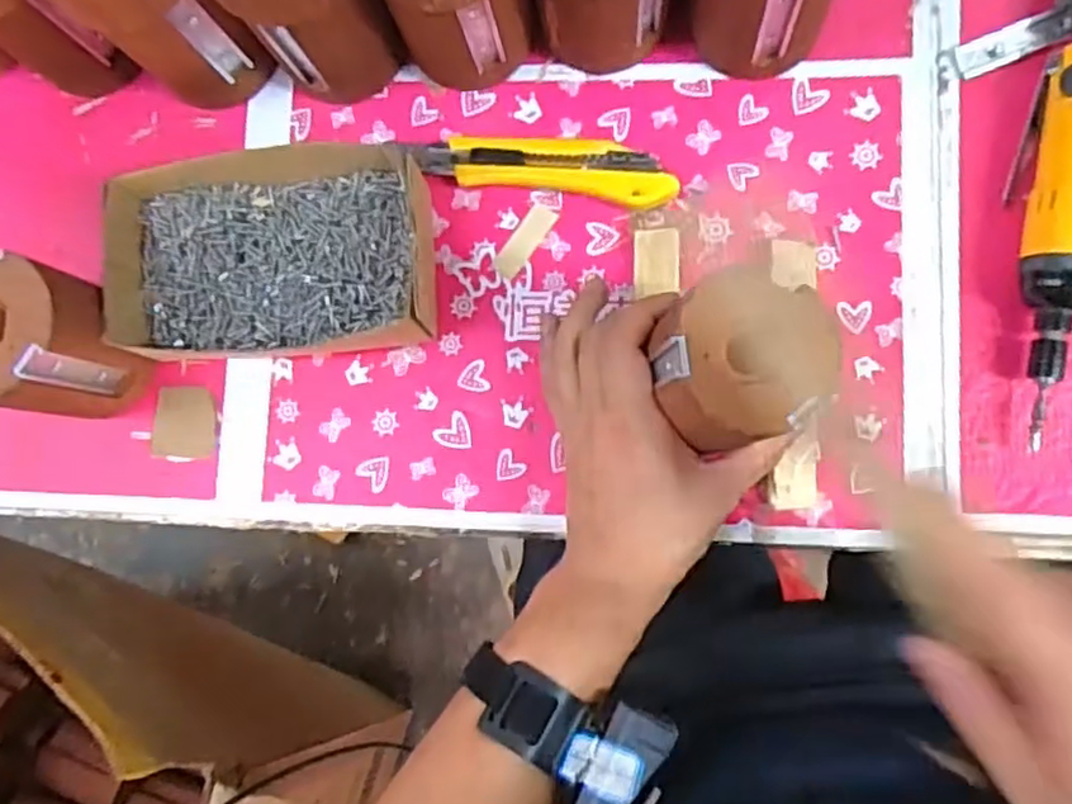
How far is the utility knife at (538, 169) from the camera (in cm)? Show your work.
Edges: (397, 146), (680, 183)
Real size parallel to the image plane ≈ 16.9 cm
Size in the image = √((680 − 397)² + (183 − 146)²) = 285 px
Focal length ≈ 810 px
Depth = focal length × real size / size in the image = 810 × 16.9 / 285 = 48.0 cm
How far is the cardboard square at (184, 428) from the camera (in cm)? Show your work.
Edges: (184, 386), (184, 461)
Real size parallel to the image plane ≈ 4.6 cm
Size in the image = 461 − 386 = 75 px
Depth = focal length × real size / size in the image = 810 × 4.6 / 75 = 49.7 cm
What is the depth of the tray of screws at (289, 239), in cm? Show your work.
Edges: (103, 255), (434, 245)
Real size parallel to the image plane ≈ 19.4 cm
Size in the image = √((434 − 103)² + (255 − 245)²) = 331 px
Depth = focal length × real size / size in the image = 810 × 19.4 / 331 = 47.5 cm
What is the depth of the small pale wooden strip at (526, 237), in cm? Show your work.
Edges: (551, 207), (499, 276)
Real size parallel to the image plane ≈ 5.2 cm
Size in the image = √((551 − 499)² + (276 − 207)²) = 86 px
Depth = focal length × real size / size in the image = 810 × 5.2 / 86 = 49.0 cm
